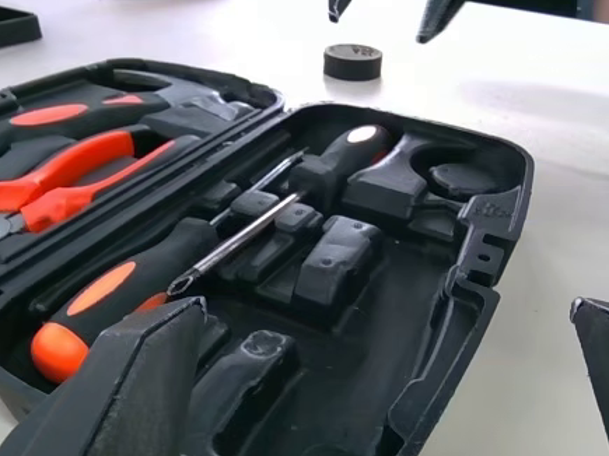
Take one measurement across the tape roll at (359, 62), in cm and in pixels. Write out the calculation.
True size ≈ 4.8 cm
Edge pixels: (324, 62), (381, 62)
Apparent size = 381 - 324 = 57 px
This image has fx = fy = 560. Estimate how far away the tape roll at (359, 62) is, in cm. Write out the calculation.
Depth = focal length × true size / apparent size = 560 × 4.8 / 57 = 47.2 cm
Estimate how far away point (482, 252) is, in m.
0.212
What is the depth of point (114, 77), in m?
0.359
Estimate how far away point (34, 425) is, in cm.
6.3
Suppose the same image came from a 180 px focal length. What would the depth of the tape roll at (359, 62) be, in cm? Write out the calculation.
Depth = focal length × true size / apparent size = 180 × 4.8 / 57 = 15.2 cm
